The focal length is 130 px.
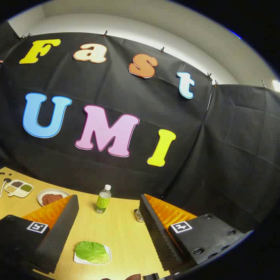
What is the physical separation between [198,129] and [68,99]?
989 mm

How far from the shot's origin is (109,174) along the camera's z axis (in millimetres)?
804

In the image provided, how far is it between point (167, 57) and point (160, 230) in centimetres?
117.8

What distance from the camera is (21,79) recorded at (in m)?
0.495

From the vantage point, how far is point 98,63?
674 mm

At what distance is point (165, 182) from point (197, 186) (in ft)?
0.953

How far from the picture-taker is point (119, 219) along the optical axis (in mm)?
559

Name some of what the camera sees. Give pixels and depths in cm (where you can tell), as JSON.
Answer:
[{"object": "green-labelled bottle", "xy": [103, 199], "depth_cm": 54.0}, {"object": "green lettuce leaf", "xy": [92, 251]}, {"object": "small white tray", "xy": [107, 258]}]

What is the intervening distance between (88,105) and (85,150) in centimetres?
32.2

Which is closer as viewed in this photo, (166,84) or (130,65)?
(130,65)

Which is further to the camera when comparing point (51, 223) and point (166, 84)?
point (166, 84)

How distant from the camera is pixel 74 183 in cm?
73.8

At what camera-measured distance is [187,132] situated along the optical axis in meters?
0.955

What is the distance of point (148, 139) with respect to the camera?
855 millimetres

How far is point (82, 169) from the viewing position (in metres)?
0.742

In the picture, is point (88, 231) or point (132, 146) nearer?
point (88, 231)

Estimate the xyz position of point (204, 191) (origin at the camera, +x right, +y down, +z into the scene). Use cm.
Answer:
(55.2, 45.8, 86.0)

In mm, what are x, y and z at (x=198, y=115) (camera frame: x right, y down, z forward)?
(493, -229, 972)
